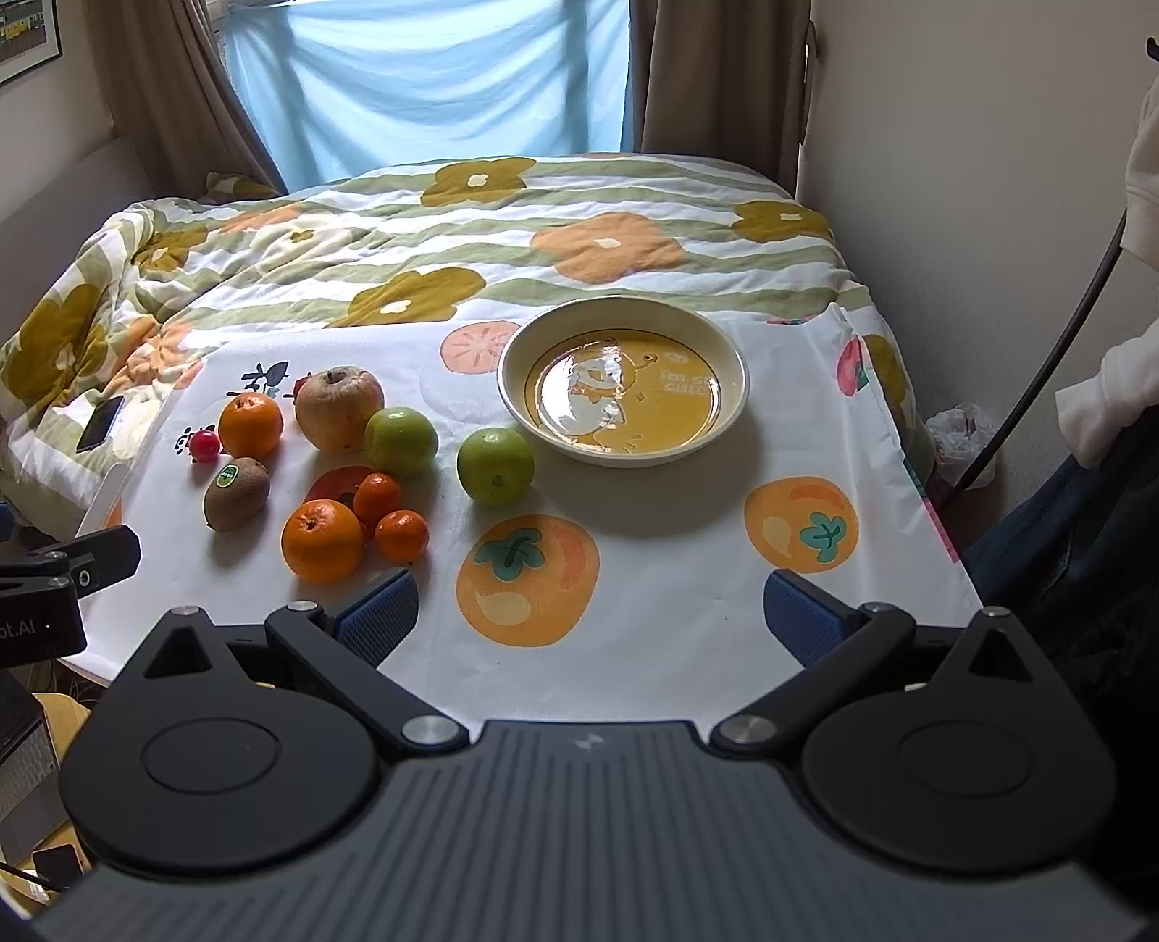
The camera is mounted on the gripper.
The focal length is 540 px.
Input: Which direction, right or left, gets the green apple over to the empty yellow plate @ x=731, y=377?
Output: Right.
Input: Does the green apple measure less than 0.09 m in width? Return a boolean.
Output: True
